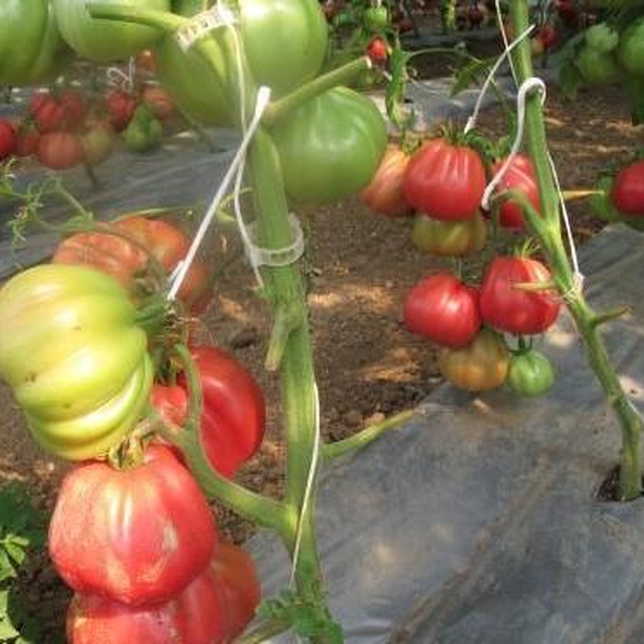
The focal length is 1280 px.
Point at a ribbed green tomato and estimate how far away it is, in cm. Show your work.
Pixel: (71, 358)
Opposite edges: (37, 268), (107, 451)
Size in pixels = √((107 - 37)² + (451 - 268)²) = 196 px
True size ≈ 9.2 cm
Distance from the camera = focal length · true size / size in pixels = 1280 · 9.2 / 196 = 60.1 cm
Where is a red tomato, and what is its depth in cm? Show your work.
Pixel: (132, 530)
Opposite edges: (49, 539), (211, 520)
Size in pixels = √((211 - 49)² + (539 - 520)²) = 163 px
True size ≈ 8.1 cm
Distance from the camera = focal length · true size / size in pixels = 1280 · 8.1 / 163 = 63.6 cm
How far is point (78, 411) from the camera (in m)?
0.599
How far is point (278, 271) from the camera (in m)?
0.645
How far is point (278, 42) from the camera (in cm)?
60.3
